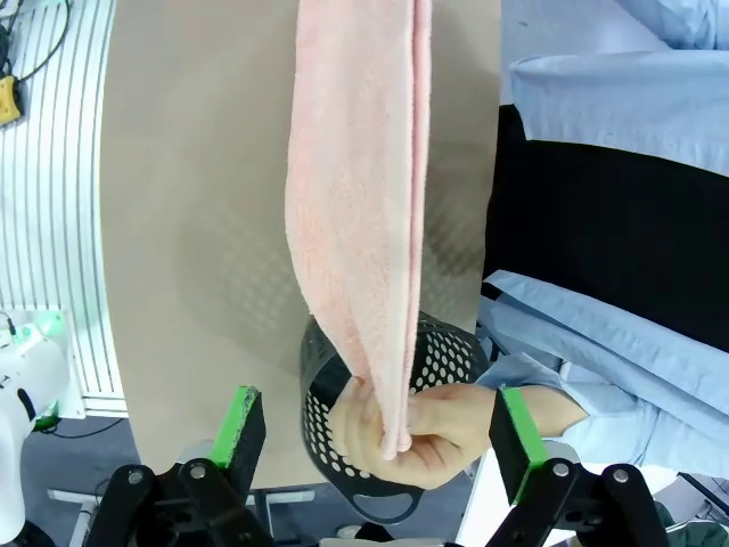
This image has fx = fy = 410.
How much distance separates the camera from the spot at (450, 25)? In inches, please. approximately 21.4 inches
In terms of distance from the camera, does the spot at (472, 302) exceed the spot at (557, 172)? yes
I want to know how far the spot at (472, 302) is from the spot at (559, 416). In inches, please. approximately 13.9 inches
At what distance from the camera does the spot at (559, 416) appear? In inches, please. approximately 13.2 inches
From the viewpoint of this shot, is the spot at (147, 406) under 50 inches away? yes
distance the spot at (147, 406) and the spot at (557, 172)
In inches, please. approximately 27.9 inches
